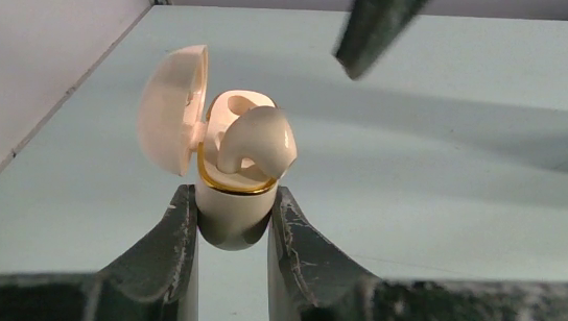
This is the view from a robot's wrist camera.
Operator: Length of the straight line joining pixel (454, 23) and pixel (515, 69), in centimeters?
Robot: 12.6 centimetres
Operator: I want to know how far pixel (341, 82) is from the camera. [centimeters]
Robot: 59.7 centimetres
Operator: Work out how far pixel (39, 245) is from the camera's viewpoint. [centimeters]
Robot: 46.1 centimetres
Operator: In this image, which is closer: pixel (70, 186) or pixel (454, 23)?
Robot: pixel (70, 186)
